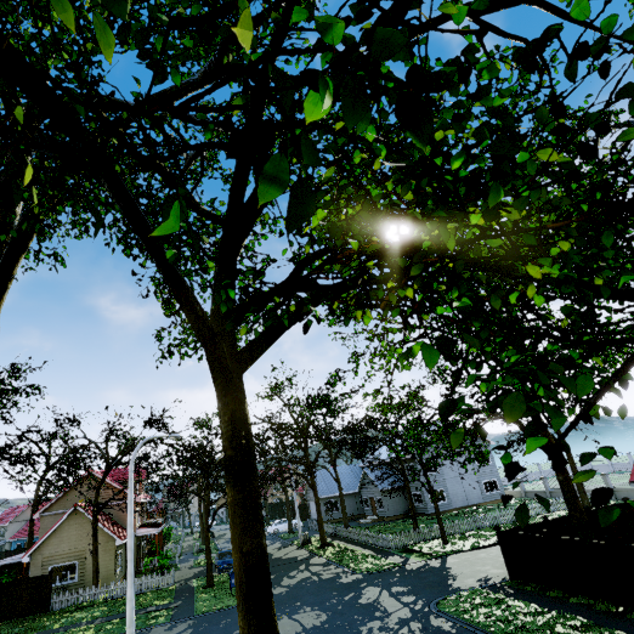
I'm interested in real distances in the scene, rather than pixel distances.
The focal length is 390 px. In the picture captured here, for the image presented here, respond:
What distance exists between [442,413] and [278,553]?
1549 inches

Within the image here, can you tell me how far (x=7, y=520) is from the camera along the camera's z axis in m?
70.9

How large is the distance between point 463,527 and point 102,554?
28618 millimetres

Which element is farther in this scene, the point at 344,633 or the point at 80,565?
the point at 80,565

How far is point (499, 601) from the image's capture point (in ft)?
53.3

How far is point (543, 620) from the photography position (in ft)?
44.6

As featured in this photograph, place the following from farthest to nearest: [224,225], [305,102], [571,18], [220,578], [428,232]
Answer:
[220,578]
[571,18]
[224,225]
[428,232]
[305,102]

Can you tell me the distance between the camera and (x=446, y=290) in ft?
16.2

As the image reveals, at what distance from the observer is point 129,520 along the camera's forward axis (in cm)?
1412

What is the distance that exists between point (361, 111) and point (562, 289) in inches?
155

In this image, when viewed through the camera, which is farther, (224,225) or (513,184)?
(224,225)

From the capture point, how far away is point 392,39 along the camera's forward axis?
1.21 metres

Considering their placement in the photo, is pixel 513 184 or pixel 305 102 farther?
pixel 513 184

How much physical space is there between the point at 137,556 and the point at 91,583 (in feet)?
19.1

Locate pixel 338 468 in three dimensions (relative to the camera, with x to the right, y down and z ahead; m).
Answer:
(2.80, 21.50, 54.58)

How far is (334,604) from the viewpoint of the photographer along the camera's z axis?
18823 mm

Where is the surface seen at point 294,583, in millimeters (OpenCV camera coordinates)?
(-1484, 16717, 23695)

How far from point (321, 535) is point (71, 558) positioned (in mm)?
20323

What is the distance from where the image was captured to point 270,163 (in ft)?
4.68

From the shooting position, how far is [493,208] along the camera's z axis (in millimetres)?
3042

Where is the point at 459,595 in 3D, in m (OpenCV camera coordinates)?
(6.34, 12.56, 17.46)

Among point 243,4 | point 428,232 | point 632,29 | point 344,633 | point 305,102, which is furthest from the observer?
point 344,633

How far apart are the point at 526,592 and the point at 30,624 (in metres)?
27.7
